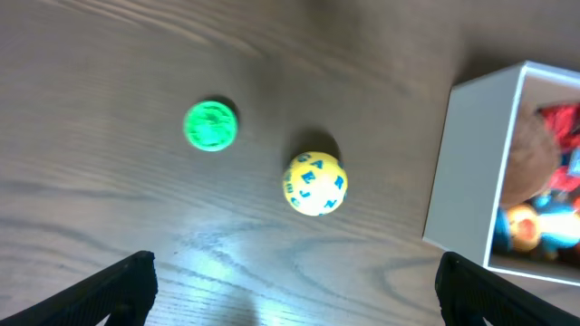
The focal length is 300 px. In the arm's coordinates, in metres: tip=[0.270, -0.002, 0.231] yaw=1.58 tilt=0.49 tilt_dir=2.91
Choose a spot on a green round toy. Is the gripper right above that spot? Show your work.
Green round toy: at (210, 121)
Where the gripper would land: (263, 197)
Offset right in the picture ≈ -0.056 m
Offset up in the picture ≈ 0.081 m
Picture right, in the arm's axes = (cos(yaw), sin(yaw)) = (cos(1.58), sin(1.58)) = (-0.009, 1.000)
Picture up, in the arm's axes = (-sin(yaw), cos(yaw)) = (-1.000, -0.009)
Move = offset right × picture right + offset up × picture up = -0.056 × (-0.009, 1.000) + 0.081 × (-1.000, -0.009) = (-0.080, -0.057) m
Target = tip + move = (0.270, -0.002) + (-0.080, -0.057) = (0.190, -0.059) m
Length of the move = √((-0.080)² + (-0.057)²) = 0.098 m
Lined up (within 0.02 m)? 0.098 ≥ 0.02, so no
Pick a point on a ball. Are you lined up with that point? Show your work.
Ball: at (314, 184)
Where the gripper would land: (263, 197)
Offset right in the picture ≈ 0.045 m
Offset up in the picture ≈ 0.019 m
Picture right, in the arm's axes = (cos(yaw), sin(yaw)) = (cos(1.58), sin(1.58)) = (-0.009, 1.000)
Picture up, in the arm's axes = (-sin(yaw), cos(yaw)) = (-1.000, -0.009)
Move = offset right × picture right + offset up × picture up = 0.045 × (-0.009, 1.000) + 0.019 × (-1.000, -0.009) = (-0.019, 0.045) m
Target = tip + move = (0.270, -0.002) + (-0.019, 0.045) = (0.251, 0.043) m
Length of the move = √((-0.019)² + 0.045²) = 0.049 m
Lined up (within 0.02 m)? 0.049 ≥ 0.02, so no
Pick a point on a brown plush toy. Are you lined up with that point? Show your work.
Brown plush toy: at (535, 158)
Where the gripper would land: (263, 197)
Offset right in the picture ≈ 0.253 m
Offset up in the picture ≈ 0.046 m
Picture right, in the arm's axes = (cos(yaw), sin(yaw)) = (cos(1.58), sin(1.58)) = (-0.009, 1.000)
Picture up, in the arm's axes = (-sin(yaw), cos(yaw)) = (-1.000, -0.009)
Move = offset right × picture right + offset up × picture up = 0.253 × (-0.009, 1.000) + 0.046 × (-1.000, -0.009) = (-0.048, 0.253) m
Target = tip + move = (0.270, -0.002) + (-0.048, 0.253) = (0.222, 0.251) m
Length of the move = √((-0.048)² + 0.253²) = 0.258 m
Lined up (within 0.02 m)? 0.258 ≥ 0.02, so no
